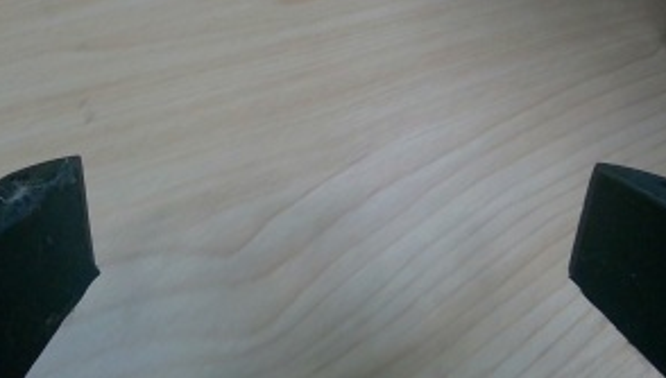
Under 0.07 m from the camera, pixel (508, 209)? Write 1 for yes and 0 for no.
0
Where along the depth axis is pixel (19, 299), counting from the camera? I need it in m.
0.066 m.
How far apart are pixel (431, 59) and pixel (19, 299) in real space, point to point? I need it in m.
0.183 m.
